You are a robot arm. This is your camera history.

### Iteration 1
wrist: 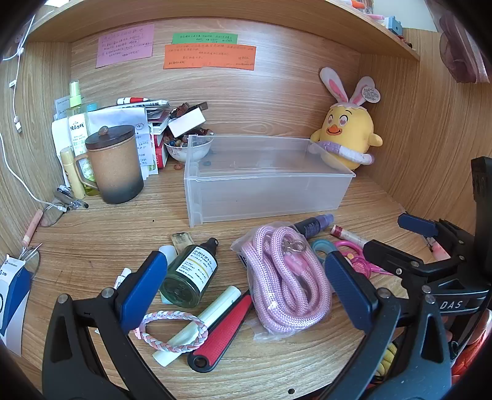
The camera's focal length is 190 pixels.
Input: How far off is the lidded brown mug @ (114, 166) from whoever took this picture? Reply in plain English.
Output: About 23.2 centimeters from the camera.
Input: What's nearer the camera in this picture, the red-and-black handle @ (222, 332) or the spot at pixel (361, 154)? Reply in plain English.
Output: It looks like the red-and-black handle @ (222, 332) is nearer.
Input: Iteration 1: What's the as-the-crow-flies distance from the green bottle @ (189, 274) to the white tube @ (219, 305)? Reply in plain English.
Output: Best guess: 4.6 centimeters.

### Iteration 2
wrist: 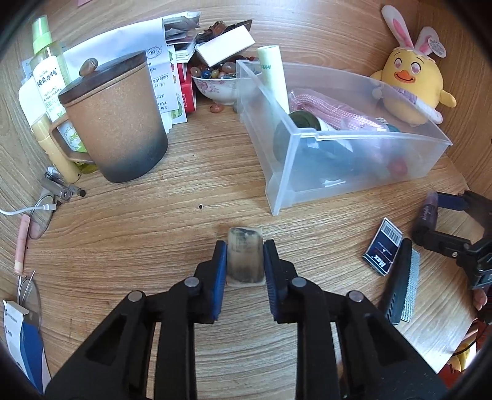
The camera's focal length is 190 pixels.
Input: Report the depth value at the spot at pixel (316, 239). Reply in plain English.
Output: Looks like 13.8 centimeters.
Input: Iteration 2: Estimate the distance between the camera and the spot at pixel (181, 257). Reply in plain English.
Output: Roughly 12.9 centimeters.
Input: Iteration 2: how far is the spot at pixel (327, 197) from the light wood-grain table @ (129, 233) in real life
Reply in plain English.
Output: 17.9 centimeters
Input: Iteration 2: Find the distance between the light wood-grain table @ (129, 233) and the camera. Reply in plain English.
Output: Its depth is about 13.7 centimeters.
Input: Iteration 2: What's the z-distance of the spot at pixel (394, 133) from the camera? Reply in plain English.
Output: That's 10.3 centimeters.
